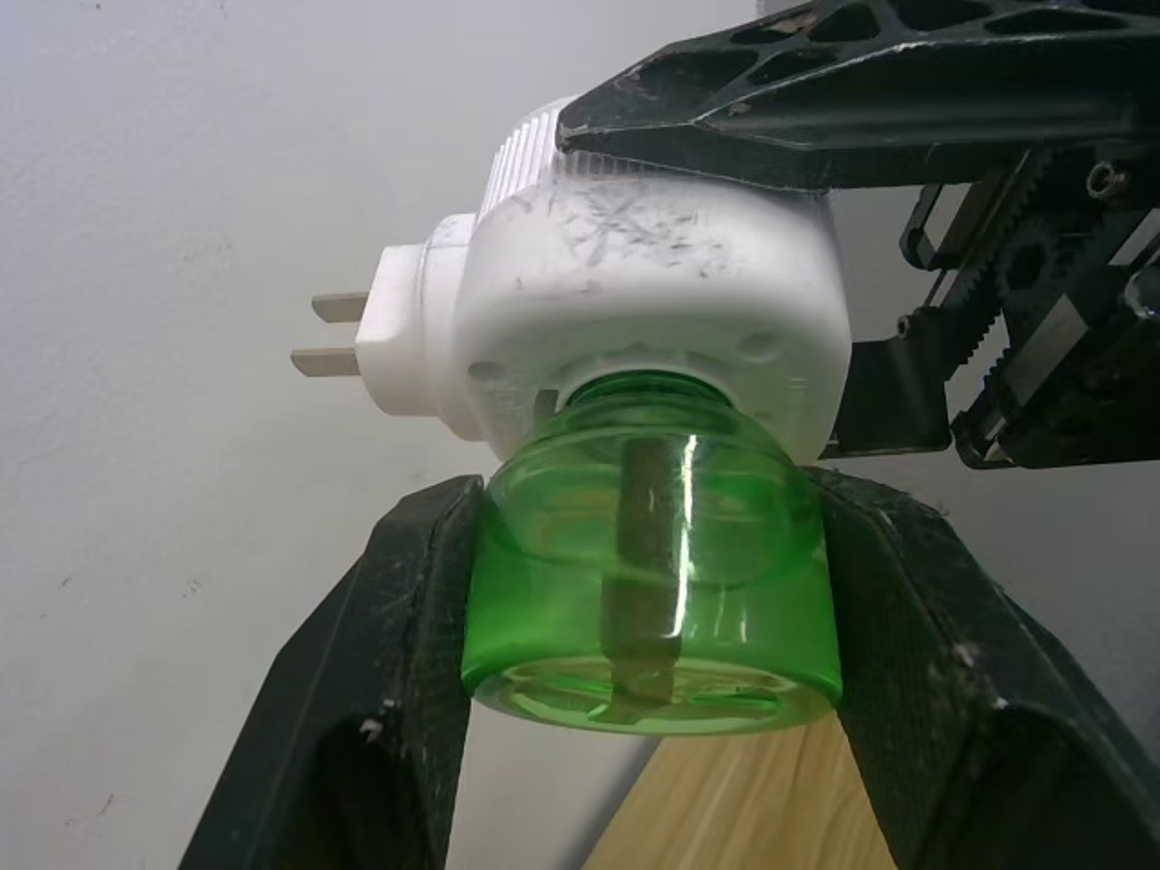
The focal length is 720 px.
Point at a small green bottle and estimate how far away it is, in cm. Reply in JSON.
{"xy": [649, 584], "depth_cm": 6.9}
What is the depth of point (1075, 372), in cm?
9.6
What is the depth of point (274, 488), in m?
0.224
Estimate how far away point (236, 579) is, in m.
0.214
